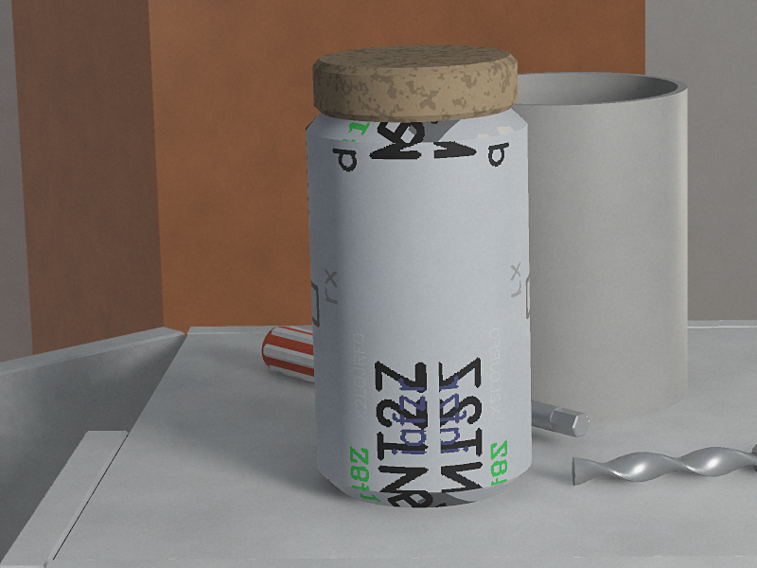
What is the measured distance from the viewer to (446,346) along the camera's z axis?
642 millimetres

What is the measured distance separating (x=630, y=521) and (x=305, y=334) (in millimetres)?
189

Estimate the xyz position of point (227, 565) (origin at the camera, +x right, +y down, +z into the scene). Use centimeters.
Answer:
(-4.0, 7.5, 61.2)

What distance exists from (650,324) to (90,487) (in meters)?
0.188

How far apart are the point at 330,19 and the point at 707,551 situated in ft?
6.358

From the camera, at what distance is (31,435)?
83.7 centimetres

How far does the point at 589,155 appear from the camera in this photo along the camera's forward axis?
0.721m

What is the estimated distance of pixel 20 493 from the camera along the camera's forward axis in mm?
837

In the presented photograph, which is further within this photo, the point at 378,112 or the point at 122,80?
the point at 122,80

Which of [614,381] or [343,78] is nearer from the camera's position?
[343,78]

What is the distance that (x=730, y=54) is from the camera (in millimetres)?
3645

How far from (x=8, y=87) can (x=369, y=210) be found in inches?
110.97

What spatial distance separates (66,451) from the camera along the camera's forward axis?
2.783 ft

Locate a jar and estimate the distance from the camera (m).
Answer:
(419, 274), 0.637 m

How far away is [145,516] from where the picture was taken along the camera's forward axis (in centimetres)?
65.7

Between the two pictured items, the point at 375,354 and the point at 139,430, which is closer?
the point at 375,354

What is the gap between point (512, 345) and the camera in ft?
2.149

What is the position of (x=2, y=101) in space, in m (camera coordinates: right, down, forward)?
(-0.553, -0.268, 3.392)
